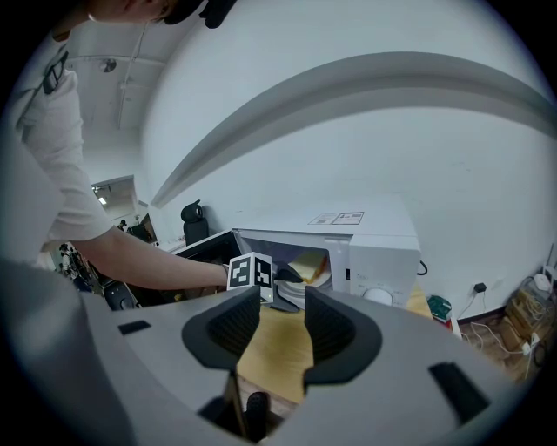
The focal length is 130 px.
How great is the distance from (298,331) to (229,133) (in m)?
1.010

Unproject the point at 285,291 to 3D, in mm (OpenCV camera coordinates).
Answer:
(13, 191, 337)

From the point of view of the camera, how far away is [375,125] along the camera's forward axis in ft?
1.296

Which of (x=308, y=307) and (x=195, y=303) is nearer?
(x=195, y=303)

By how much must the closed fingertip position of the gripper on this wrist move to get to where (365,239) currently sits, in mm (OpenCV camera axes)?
(110, -33, 35)

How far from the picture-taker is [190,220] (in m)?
1.085

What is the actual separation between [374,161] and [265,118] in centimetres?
58.9

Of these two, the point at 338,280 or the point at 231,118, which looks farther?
the point at 231,118

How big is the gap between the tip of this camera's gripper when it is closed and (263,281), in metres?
0.128

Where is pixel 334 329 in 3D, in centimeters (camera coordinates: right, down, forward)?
(3.4, 6.7, 6.4)

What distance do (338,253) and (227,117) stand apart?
2.515 feet

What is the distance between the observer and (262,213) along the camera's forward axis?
0.821m

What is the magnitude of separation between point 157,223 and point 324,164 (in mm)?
3360

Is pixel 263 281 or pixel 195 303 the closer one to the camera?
pixel 195 303

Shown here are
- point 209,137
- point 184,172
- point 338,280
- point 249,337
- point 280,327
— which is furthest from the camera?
point 184,172

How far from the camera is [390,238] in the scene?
0.408 ft

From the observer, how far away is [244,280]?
207mm

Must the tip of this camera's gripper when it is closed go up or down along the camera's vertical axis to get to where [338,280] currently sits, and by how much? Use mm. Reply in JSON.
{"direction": "down", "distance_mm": 49}

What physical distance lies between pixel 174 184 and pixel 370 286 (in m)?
1.986

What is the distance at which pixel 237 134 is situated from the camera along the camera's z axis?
2.379ft

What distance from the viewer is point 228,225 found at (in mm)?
1039

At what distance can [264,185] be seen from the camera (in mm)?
750

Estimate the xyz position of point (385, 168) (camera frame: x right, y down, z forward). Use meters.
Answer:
(0.433, -0.222, 0.434)

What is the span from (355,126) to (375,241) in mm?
565

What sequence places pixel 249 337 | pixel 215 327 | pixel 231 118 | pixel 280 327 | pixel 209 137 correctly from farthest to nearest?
pixel 209 137 → pixel 231 118 → pixel 280 327 → pixel 249 337 → pixel 215 327

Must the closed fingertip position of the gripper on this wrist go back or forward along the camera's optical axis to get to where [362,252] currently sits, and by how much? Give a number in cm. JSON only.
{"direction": "forward", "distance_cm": 2.7}

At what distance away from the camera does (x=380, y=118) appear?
37.2cm
